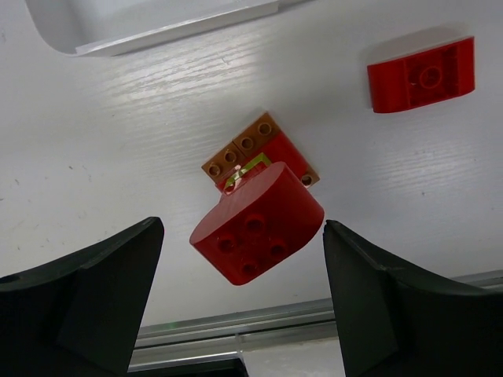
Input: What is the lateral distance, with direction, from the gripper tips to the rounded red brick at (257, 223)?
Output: 0.3 inches to the right
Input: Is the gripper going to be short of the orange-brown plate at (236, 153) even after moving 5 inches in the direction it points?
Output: no
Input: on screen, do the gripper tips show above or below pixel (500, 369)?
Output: above
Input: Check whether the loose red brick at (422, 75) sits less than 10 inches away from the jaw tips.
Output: yes
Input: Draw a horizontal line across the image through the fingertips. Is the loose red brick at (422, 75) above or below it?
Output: above
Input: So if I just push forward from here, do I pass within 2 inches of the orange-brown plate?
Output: yes
